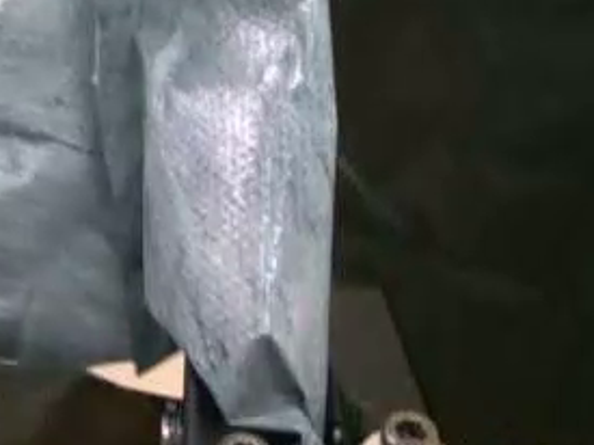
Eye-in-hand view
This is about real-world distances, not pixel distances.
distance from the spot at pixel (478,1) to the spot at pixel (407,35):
2.9 cm
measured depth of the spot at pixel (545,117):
29.2 cm
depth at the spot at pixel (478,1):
27.7 cm
